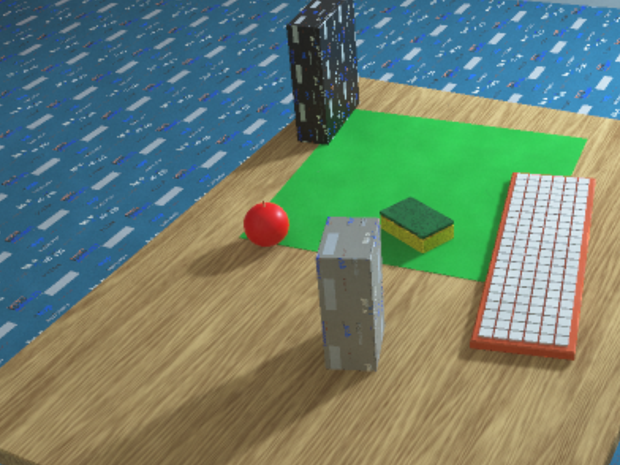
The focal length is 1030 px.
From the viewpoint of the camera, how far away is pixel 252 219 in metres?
1.508

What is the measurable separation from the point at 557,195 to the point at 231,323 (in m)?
0.543

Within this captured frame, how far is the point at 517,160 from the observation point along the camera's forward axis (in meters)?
1.698

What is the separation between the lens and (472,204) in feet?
5.230

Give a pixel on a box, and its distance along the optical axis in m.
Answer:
[323, 65], 1.719 m

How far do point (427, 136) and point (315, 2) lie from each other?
0.983 feet

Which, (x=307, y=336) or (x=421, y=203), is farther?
(x=421, y=203)

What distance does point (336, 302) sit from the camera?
1.236 meters

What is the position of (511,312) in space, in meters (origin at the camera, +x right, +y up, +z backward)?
(0.263, -0.104, -1.337)

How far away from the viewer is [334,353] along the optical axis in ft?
4.199

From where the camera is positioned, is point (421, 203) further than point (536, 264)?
Yes

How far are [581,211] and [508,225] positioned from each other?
115 mm

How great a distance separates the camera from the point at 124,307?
144.2 centimetres

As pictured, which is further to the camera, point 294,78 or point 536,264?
point 294,78

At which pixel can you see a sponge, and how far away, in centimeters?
(416,225), 150.0 centimeters

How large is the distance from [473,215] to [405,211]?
0.367 ft

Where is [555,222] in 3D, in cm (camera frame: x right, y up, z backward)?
(36.1, 1.5, -150.4)

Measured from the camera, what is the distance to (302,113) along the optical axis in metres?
1.777

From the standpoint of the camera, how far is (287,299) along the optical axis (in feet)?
4.682

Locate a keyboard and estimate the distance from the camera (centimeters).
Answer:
(536, 268), 141.6 centimeters
